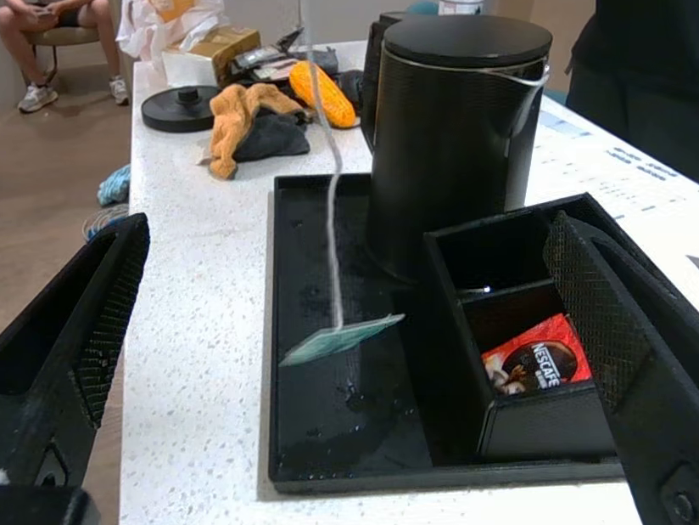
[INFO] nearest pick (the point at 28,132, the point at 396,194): the point at 396,194
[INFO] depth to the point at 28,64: 300.8 centimetres
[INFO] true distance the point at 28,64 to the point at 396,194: 337.6 centimetres
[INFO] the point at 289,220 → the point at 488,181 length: 21.6 centimetres
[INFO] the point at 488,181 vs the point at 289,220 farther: the point at 289,220
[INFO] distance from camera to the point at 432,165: 40.4 centimetres
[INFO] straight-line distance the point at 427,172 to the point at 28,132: 313.3 centimetres
